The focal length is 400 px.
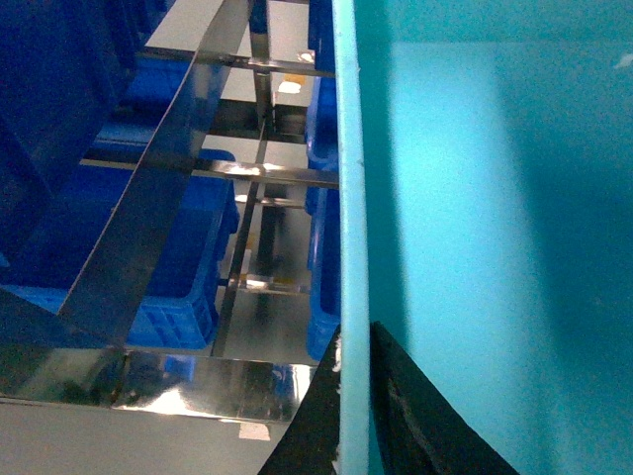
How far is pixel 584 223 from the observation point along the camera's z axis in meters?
0.168

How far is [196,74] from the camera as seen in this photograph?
1.342 feet

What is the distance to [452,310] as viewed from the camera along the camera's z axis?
0.153 metres

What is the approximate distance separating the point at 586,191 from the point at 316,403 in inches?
6.33

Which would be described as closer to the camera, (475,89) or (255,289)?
(475,89)

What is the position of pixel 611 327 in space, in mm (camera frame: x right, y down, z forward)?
(113, 32, 156)

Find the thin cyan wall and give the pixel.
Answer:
(352, 246)

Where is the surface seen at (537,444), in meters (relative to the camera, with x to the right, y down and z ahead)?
(0.075, 0.070, 0.140)

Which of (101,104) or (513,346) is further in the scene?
(101,104)

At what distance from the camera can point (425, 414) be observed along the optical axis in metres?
0.070

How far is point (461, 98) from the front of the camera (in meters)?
0.178

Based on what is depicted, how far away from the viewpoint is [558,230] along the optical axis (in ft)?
0.548

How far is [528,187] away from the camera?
171mm

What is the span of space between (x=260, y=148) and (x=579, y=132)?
2.791ft

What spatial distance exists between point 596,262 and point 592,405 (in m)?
0.056

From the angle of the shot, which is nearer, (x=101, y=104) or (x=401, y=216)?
(x=401, y=216)

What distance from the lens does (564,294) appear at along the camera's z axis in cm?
15.9

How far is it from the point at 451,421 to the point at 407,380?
11 millimetres
